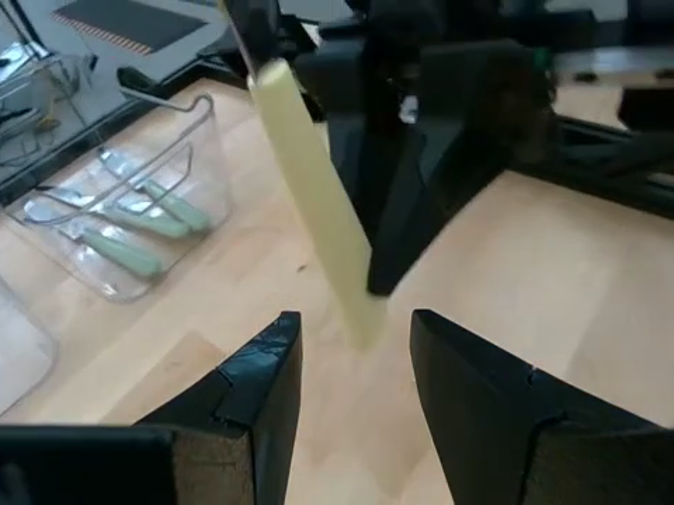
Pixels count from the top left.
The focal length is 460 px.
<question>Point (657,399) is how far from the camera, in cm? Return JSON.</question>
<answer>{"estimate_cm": 28.4}</answer>
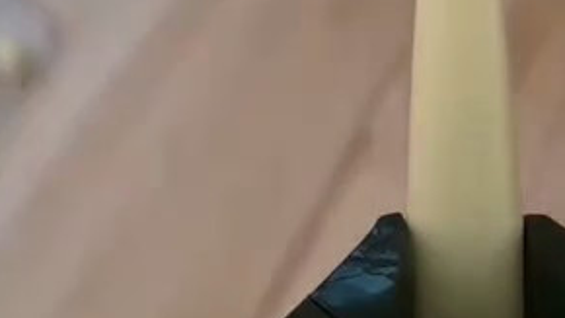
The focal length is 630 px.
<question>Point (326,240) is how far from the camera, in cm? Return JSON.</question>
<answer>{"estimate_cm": 30.9}</answer>
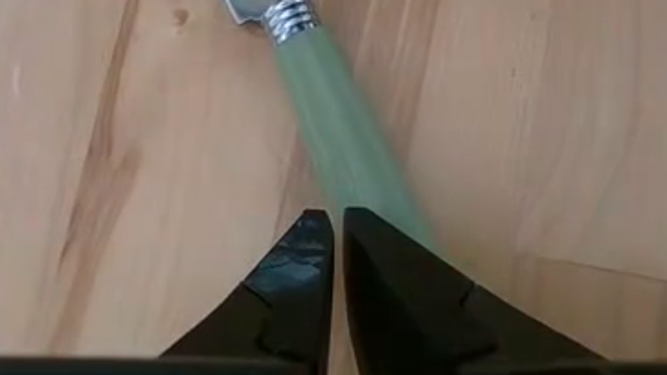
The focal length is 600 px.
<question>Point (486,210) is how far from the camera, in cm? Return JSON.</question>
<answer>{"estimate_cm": 11.6}</answer>
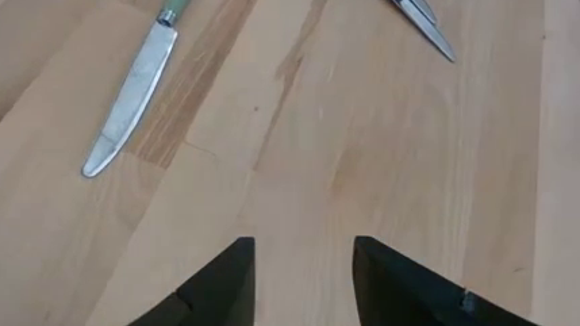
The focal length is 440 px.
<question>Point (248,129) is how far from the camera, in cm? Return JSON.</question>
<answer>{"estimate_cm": 27.0}</answer>
